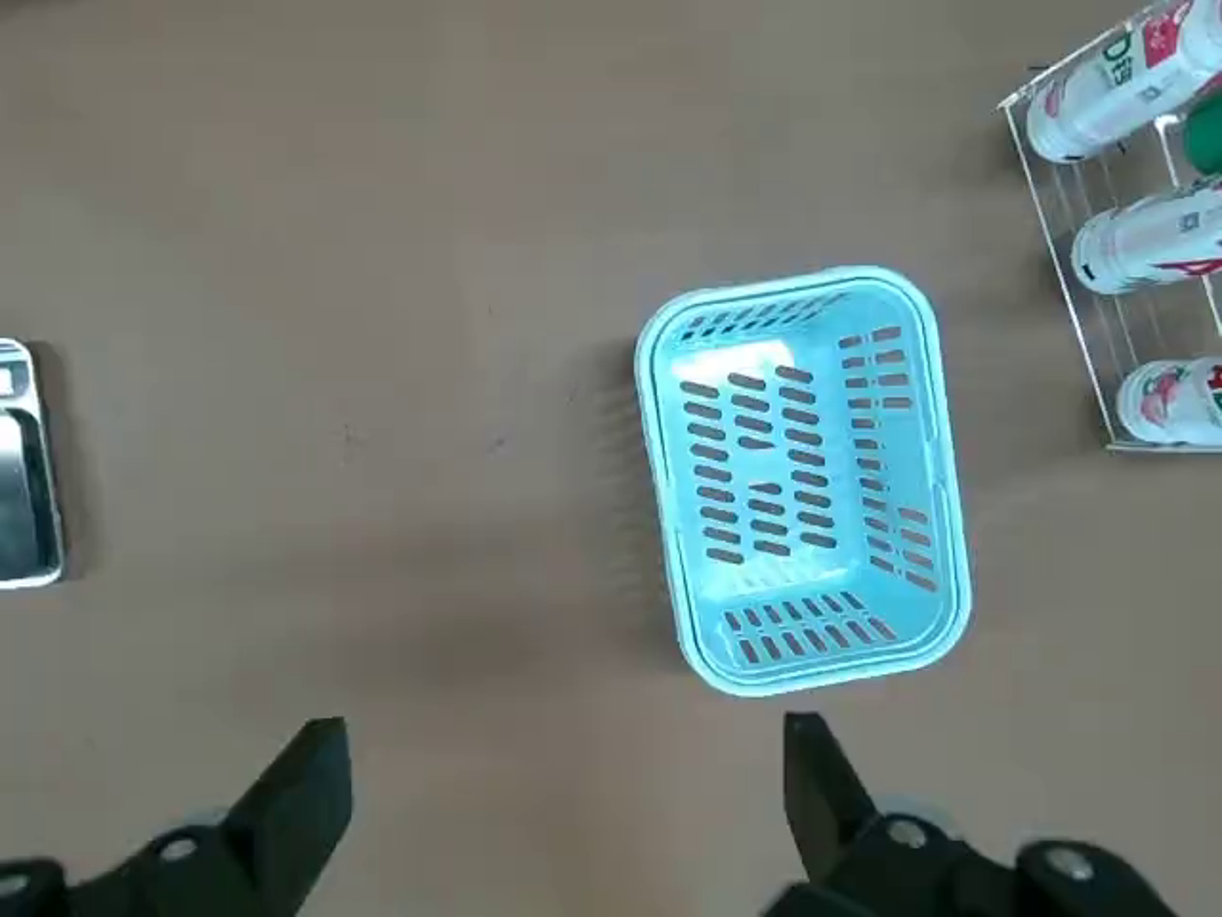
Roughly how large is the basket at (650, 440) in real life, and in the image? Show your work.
Real size ≈ 27.2 cm
Edges: (775, 281), (837, 682)
Size in pixels = √((837 - 775)² + (682 - 281)²) = 406 px
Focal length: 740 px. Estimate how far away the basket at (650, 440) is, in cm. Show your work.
Distance = focal length · real size / size in pixels = 740 · 27.2 / 406 = 49.6 cm
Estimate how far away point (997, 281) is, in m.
0.636
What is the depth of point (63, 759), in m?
0.642
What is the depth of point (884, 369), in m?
0.540
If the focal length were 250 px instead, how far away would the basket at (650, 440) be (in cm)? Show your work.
Distance = focal length · real size / size in pixels = 250 · 27.2 / 406 = 16.7 cm
